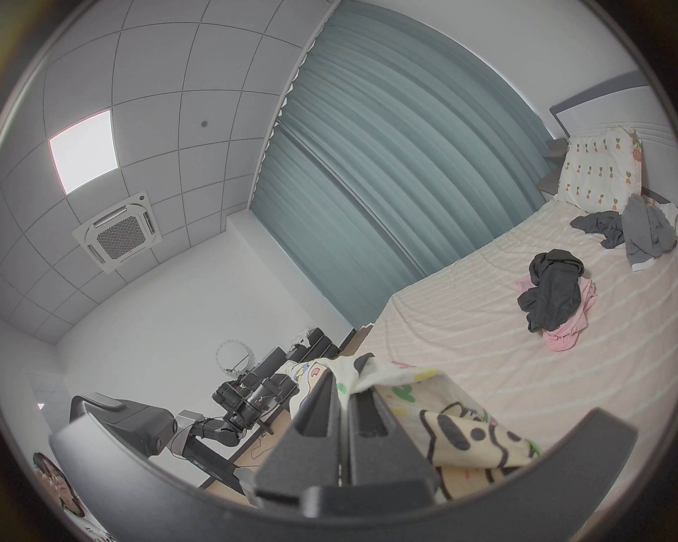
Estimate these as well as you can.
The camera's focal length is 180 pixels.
estimated depth of the spot at (286, 187)	2.3 m
the spot at (360, 239) vs the spot at (382, 152) depth delta	0.6 m
estimated depth of the spot at (250, 186)	2.6 m
lens-to-spot at (188, 203) distance	1.9 m
deeper object, the spot at (177, 220) vs the spot at (463, 361)	the spot at (177, 220)
true distance the spot at (382, 152) to the spot at (250, 186)	2.2 m
